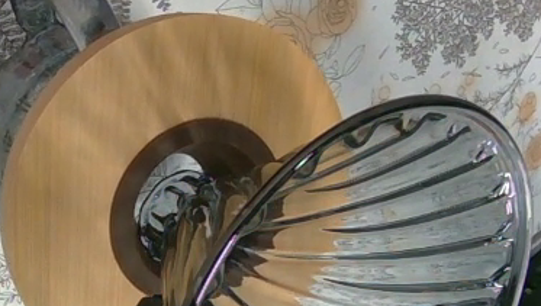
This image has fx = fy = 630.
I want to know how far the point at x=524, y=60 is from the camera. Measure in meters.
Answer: approx. 0.445 m
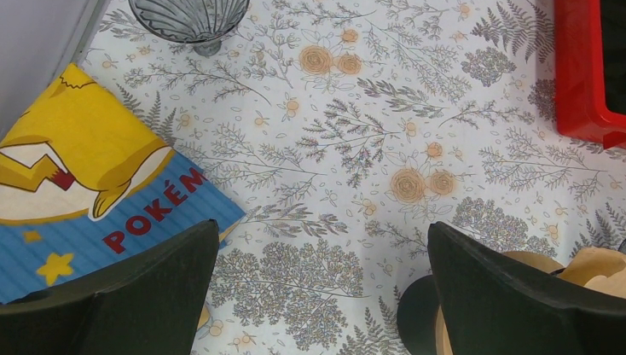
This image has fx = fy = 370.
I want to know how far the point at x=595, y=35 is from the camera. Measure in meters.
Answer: approx. 0.389 m
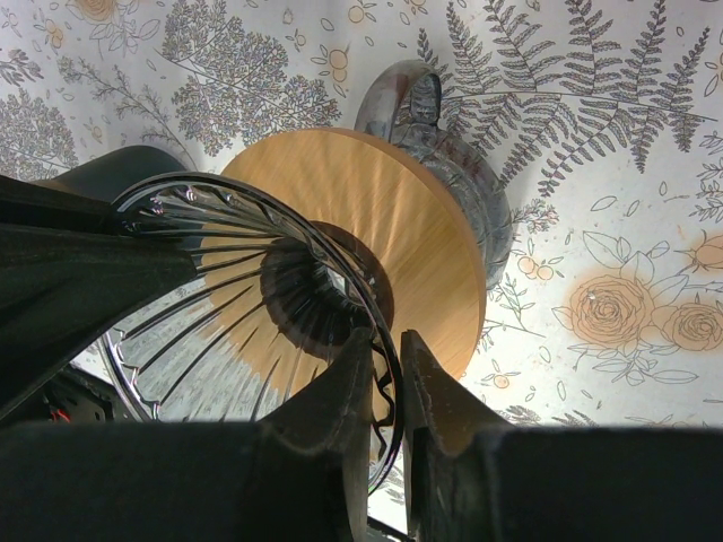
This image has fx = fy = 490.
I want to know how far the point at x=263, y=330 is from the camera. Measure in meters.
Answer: approx. 0.205 m
